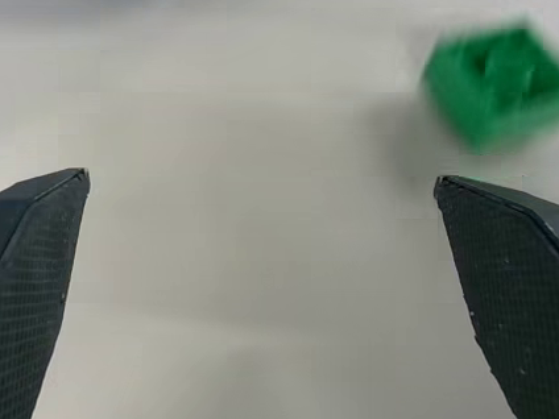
Is the square block's width bigger than 0.092 meters? Reply YES or NO. -> NO
Depth reading at the square block? Roughly is fine. -> 0.16 meters
